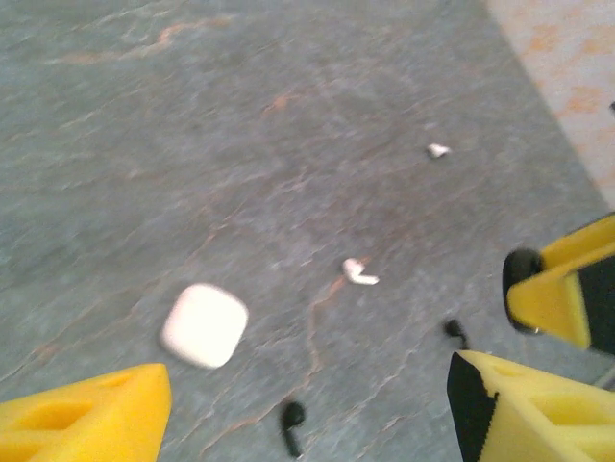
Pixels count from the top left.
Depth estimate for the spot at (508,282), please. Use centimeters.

Roughly 20.3 centimeters.

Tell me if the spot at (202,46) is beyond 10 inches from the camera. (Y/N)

Y.

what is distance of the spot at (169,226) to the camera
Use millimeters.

260 millimeters, roughly.

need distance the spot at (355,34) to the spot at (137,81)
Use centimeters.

They're about 28.8 centimeters apart.

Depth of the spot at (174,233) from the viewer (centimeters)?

Maybe 26.0 centimeters.

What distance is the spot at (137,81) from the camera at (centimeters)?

Roughly 29.5 centimeters from the viewpoint.

